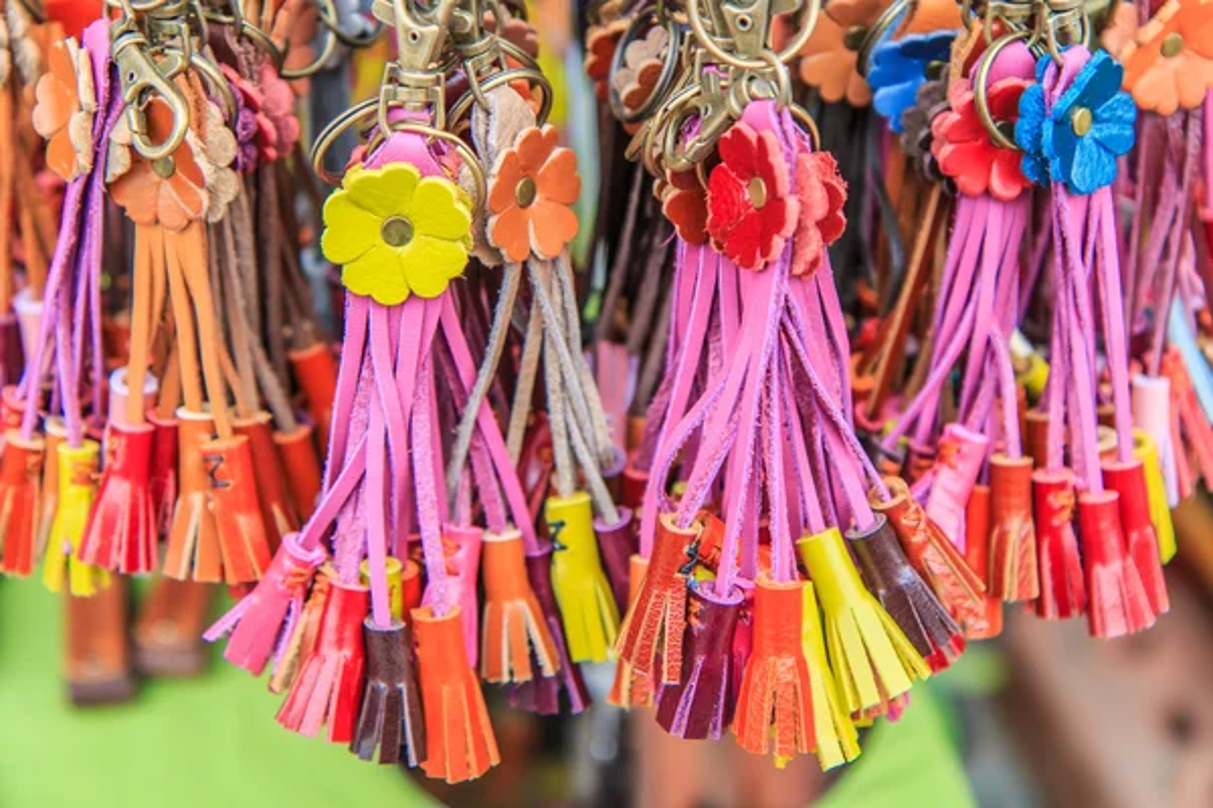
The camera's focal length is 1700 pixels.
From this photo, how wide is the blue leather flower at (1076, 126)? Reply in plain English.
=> The true width of the blue leather flower at (1076, 126) is 3 centimetres.
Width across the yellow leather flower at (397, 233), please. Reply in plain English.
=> The yellow leather flower at (397, 233) measures 3 centimetres across.
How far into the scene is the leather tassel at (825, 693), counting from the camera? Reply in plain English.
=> The distance between the lens and the leather tassel at (825, 693) is 35 centimetres.
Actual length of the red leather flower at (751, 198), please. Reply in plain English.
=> The real-world length of the red leather flower at (751, 198) comes to approximately 3 centimetres.
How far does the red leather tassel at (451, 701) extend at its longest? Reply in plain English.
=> At its longest, the red leather tassel at (451, 701) measures roughly 4 centimetres.
